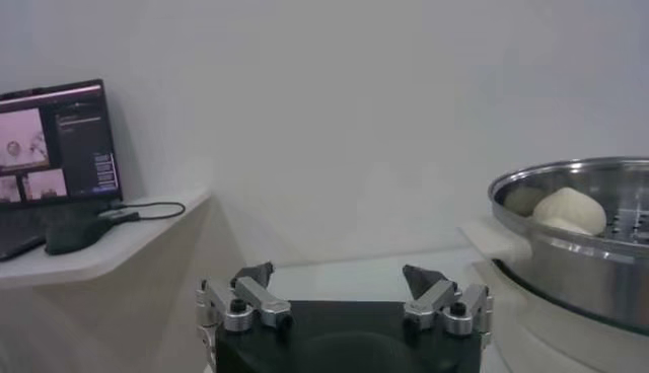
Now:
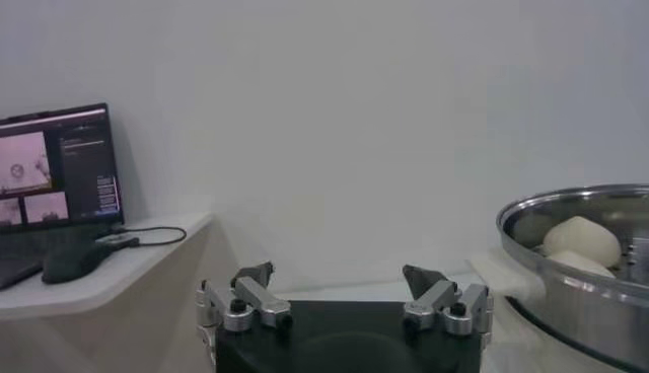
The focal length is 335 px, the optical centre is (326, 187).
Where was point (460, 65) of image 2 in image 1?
[457, 41]
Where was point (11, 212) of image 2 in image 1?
[9, 189]
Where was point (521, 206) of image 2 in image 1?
[513, 178]
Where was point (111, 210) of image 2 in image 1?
[109, 187]
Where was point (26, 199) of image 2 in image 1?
[24, 176]
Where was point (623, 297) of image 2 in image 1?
[606, 255]
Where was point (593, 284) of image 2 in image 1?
[579, 244]
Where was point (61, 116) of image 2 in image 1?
[56, 92]
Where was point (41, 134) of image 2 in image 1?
[36, 111]
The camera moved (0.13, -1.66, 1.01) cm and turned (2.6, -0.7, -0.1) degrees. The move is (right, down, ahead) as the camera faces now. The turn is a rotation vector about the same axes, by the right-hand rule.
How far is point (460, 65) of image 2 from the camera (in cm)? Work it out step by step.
Match in image 1: (457, 41)
Lens distortion: small
Without the rotation = (457, 41) rotated by (-2.6, 0.7, 0.1) degrees = (460, 58)
Shift in y = 58 - 65 = -7 px, too small to triangulate
Estimated depth ≈ 63.9 cm
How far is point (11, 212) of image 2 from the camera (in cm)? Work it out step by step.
Match in image 1: (9, 189)
Lens distortion: small
Without the rotation = (9, 189) rotated by (-2.6, 0.7, 0.1) degrees = (16, 204)
Shift in y = 204 - 212 = -8 px, too small to triangulate
Estimated depth ≈ 69.8 cm
